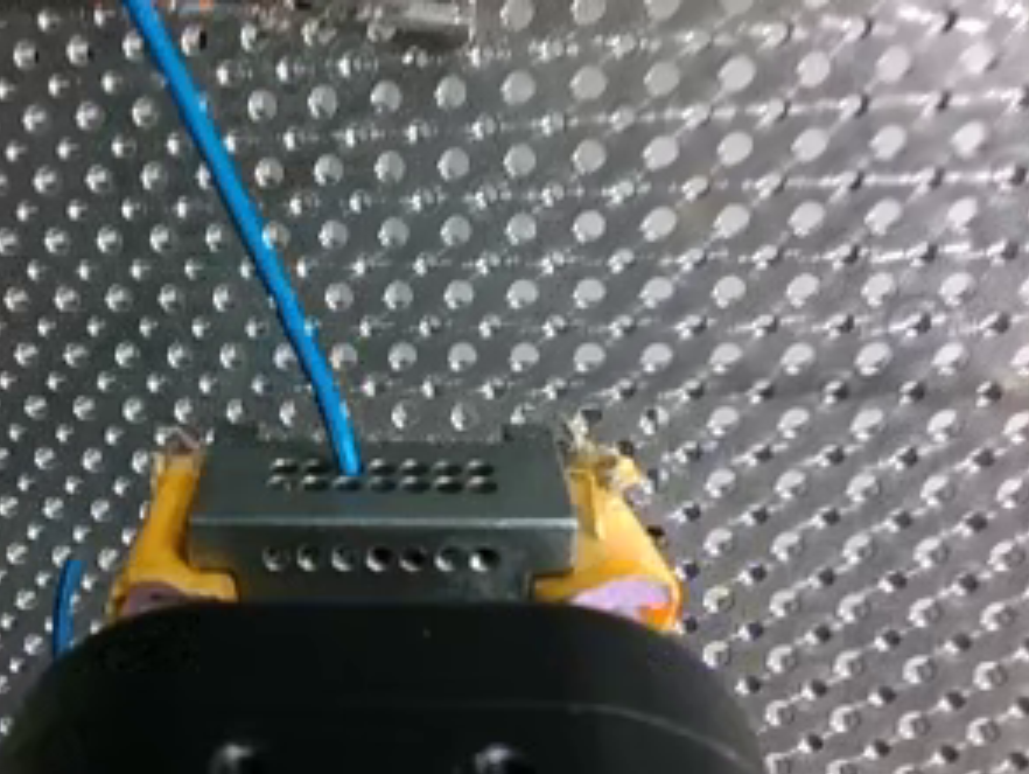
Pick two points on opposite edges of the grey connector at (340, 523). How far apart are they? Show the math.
Physical size ≈ 4.2 cm
Edges: (190, 527), (574, 517)
Size in pixels = √((574 − 190)² + (527 − 517)²) = 384 px
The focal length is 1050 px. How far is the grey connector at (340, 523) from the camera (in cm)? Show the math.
Depth = focal length × physical size ÷ size in pixels = 1050 × 4.2 ÷ 384 = 11.5 cm
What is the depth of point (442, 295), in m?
0.332
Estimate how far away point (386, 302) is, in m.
0.338
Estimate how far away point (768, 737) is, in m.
0.348
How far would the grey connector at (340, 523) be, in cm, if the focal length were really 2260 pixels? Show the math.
Depth = focal length × physical size ÷ size in pixels = 2260 × 4.2 ÷ 384 = 24.7 cm
